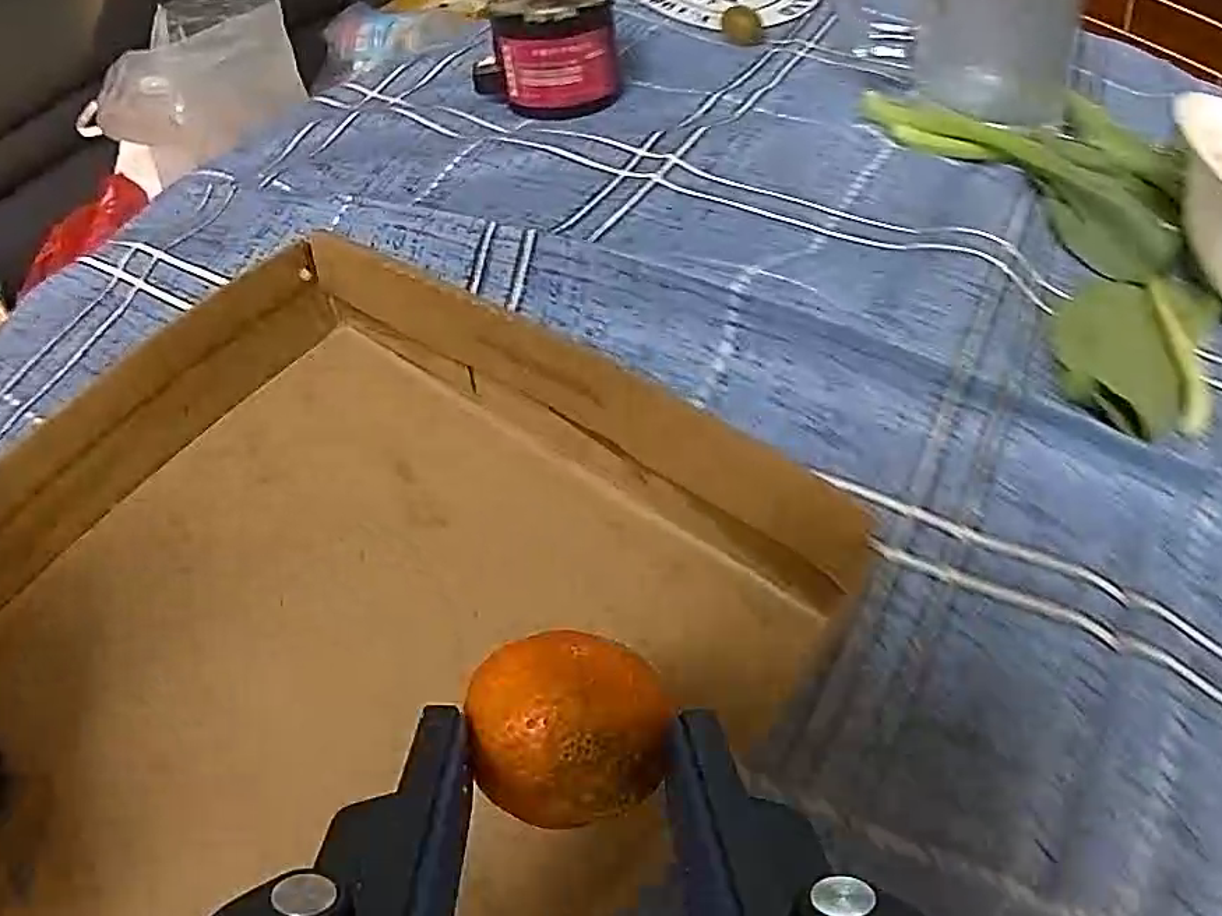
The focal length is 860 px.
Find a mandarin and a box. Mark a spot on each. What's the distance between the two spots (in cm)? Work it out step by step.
Mandarin: pixel (567, 714), depth ≈ 11.3 cm
Box: pixel (203, 601), depth ≈ 21.9 cm
Offset across the image ≈ 9.8 cm
Depth offset = 21.9 - 11.3 = 10.6 cm
Straight-line distance = √(offset across the image² + depth offset²) = √(9.8² + 10.6²) = 14.4 cm
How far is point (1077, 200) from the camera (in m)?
0.28
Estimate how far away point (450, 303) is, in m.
0.23
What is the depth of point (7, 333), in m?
0.31
